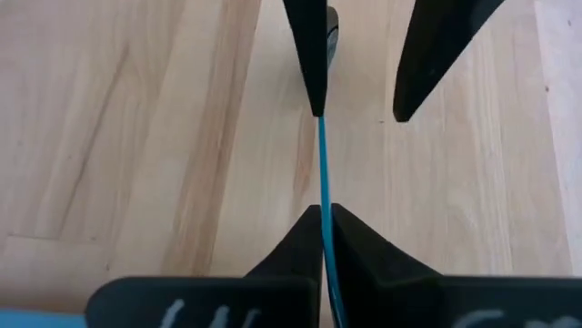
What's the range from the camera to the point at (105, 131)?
approximately 16.1 cm
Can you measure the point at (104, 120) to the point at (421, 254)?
approximately 19.9 cm
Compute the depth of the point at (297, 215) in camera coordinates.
approximately 16.8 cm
